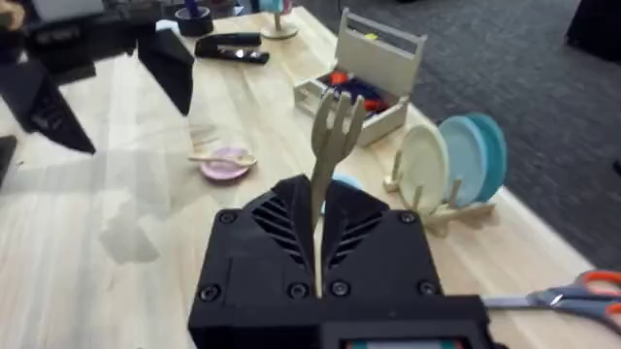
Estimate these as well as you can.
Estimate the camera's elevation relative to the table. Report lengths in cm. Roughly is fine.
36
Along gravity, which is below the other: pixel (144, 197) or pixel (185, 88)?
pixel (144, 197)
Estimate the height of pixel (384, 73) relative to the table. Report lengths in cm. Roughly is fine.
8
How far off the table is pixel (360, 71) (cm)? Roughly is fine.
7
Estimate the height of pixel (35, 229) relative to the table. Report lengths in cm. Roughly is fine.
0
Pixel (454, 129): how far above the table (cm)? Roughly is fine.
11
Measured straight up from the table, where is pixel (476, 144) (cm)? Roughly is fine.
11
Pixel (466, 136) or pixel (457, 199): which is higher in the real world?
pixel (466, 136)
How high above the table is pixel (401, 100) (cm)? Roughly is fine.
5
